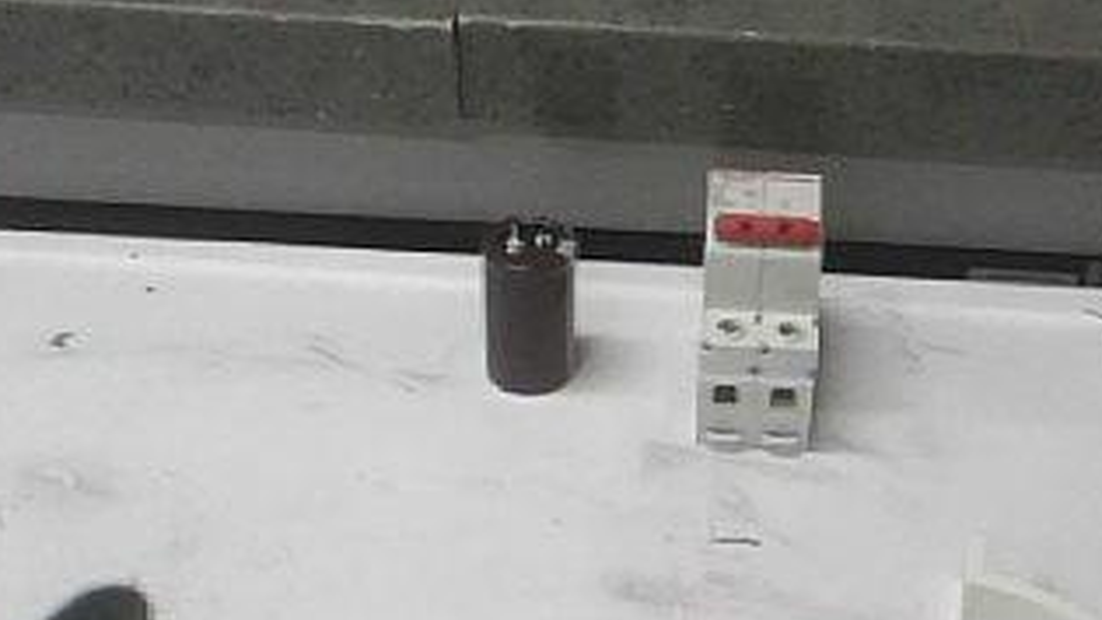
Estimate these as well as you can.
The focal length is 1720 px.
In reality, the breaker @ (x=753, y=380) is 4 centimetres wide.
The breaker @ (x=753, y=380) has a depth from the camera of 52 centimetres.
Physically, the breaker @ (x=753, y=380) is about 9 centimetres in length.
